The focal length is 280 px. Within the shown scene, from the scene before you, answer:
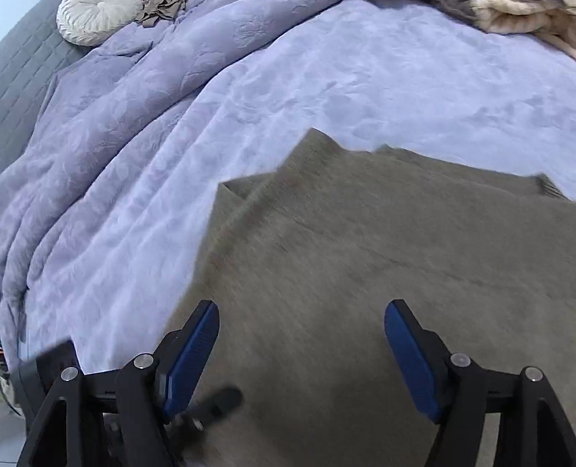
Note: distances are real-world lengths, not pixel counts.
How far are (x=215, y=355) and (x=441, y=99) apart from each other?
291 mm

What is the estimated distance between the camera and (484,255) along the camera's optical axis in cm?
15.5

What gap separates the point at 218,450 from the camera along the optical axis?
0.546ft

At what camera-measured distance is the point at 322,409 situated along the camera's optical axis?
156 mm

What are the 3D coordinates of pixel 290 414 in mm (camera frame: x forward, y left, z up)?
(161, 0, -123)

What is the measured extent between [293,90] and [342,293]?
0.711 ft

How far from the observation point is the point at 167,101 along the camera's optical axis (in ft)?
1.13

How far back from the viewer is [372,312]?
17.3 centimetres

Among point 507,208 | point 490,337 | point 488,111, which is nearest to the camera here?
point 490,337

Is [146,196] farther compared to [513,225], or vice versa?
[146,196]

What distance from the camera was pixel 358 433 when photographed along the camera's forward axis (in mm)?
143

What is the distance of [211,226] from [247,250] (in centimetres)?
4.3

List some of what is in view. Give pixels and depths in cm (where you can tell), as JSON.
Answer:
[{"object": "round white cushion", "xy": [99, 10]}, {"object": "garment", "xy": [444, 248], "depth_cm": 16.9}]

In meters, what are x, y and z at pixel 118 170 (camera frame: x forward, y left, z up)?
(0.341, 0.243, 0.089)

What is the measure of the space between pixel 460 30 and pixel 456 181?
0.788 feet

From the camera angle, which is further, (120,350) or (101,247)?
(101,247)

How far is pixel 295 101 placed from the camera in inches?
10.39

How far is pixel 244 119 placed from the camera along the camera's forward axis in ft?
0.93
